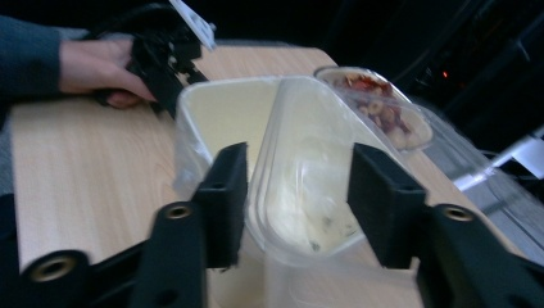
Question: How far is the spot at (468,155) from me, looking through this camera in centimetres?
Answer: ~183.4 cm

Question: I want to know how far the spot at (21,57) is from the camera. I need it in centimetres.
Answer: ~28.2 cm

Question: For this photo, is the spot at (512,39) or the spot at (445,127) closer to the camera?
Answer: The spot at (512,39)

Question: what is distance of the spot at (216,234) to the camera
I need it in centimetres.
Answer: ~7.6 cm

